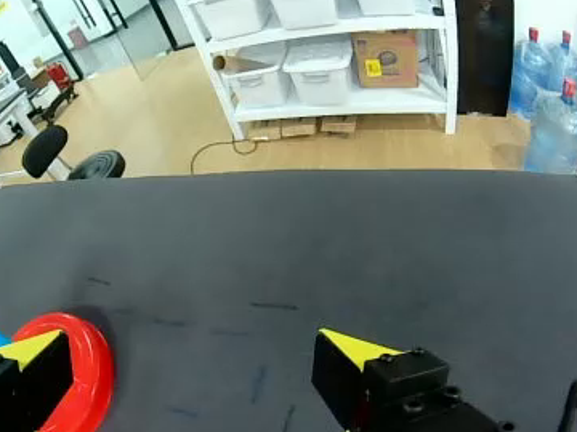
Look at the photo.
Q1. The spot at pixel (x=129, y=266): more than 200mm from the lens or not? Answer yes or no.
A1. Yes.

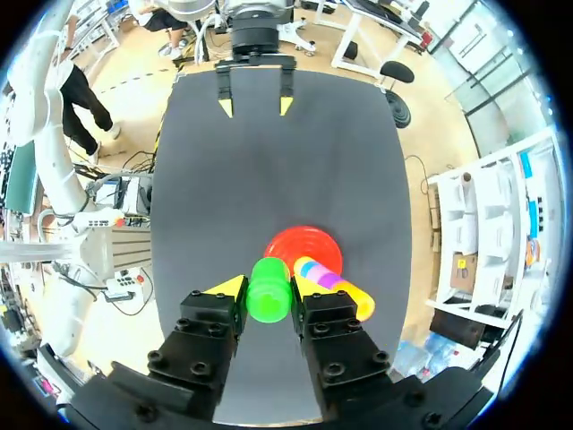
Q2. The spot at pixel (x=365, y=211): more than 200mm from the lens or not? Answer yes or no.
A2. Yes.

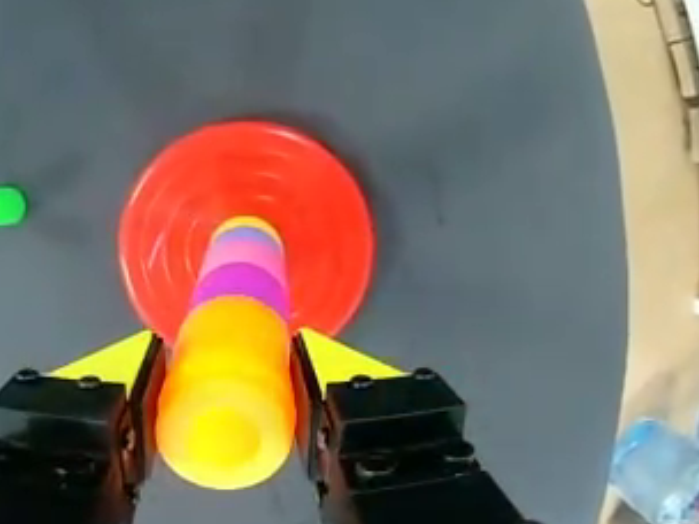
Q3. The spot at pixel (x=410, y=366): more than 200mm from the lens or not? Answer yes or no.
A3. Yes.

